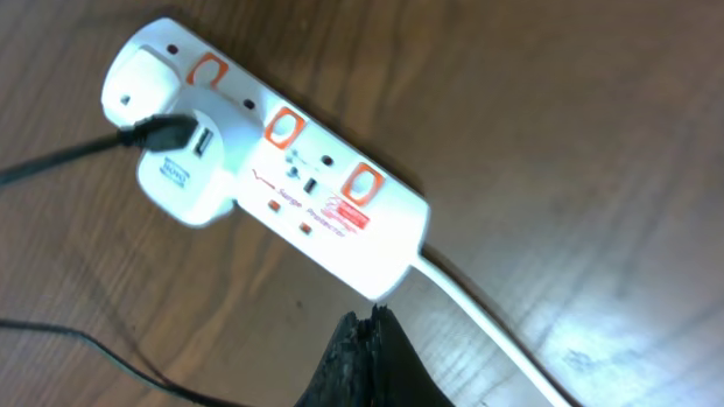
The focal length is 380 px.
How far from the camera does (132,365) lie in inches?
11.23

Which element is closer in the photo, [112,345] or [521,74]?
[521,74]

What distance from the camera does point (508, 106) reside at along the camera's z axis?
223 millimetres

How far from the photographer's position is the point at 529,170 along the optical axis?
0.746ft

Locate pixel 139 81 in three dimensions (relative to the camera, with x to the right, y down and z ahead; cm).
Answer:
(-12.9, -7.1, 21.6)

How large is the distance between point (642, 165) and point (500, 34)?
0.11 m

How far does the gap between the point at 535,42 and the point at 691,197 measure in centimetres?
12.7

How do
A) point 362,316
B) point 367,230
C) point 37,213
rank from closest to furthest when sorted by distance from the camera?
point 367,230, point 362,316, point 37,213

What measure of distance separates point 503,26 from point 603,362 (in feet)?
0.71

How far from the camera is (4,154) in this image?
0.27m

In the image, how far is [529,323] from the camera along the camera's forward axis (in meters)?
0.24

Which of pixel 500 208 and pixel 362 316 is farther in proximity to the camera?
pixel 362 316

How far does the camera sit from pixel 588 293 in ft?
0.77

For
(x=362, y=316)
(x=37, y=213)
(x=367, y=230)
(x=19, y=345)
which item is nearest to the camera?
(x=367, y=230)

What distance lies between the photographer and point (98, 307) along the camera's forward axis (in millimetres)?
281

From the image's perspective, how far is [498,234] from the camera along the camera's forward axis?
235mm

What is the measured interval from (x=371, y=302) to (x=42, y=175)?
0.26 meters

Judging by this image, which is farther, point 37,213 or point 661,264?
point 37,213

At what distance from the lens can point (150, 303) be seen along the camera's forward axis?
275 millimetres

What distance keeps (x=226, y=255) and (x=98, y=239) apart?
101mm

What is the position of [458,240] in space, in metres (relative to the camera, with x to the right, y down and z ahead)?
(0.061, 0.023, 0.238)

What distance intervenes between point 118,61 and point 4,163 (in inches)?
5.61

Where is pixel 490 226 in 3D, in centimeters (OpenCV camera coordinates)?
(7.9, 1.4, 23.5)
